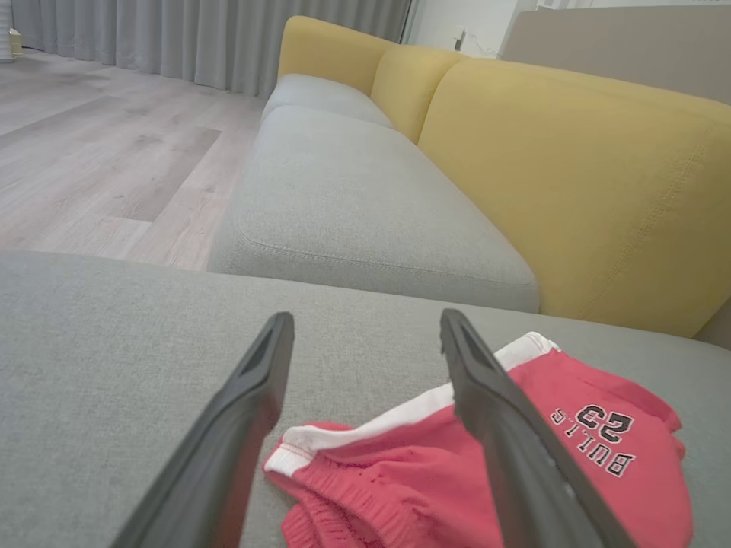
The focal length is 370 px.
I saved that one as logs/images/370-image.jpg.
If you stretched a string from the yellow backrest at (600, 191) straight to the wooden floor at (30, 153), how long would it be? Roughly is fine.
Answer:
Around 71 inches
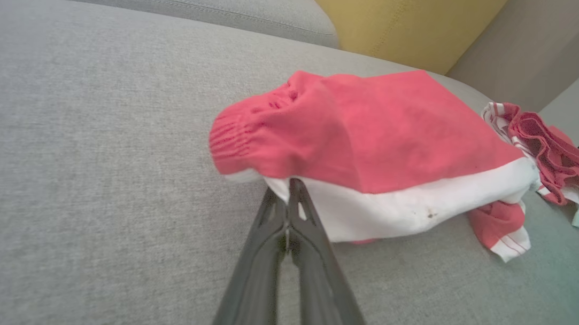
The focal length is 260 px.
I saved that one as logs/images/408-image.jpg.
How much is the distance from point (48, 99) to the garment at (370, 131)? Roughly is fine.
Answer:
Around 7 inches
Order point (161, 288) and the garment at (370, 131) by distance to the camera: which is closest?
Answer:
Point (161, 288)
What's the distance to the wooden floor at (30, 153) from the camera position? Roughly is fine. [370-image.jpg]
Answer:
Around 53 inches
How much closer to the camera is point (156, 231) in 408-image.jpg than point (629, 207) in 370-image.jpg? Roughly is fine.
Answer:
18 inches
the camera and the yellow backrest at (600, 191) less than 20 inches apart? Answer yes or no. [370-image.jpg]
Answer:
No
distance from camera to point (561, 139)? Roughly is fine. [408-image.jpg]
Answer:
Around 12 inches
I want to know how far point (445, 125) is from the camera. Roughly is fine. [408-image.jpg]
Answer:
Around 7 inches
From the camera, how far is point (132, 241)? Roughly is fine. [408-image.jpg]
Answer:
Around 4 inches
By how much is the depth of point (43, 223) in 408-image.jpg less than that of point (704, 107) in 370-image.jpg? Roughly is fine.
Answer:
17 inches
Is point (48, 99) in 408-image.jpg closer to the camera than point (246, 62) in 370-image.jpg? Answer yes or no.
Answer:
Yes
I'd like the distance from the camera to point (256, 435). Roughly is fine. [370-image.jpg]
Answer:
Around 3 inches
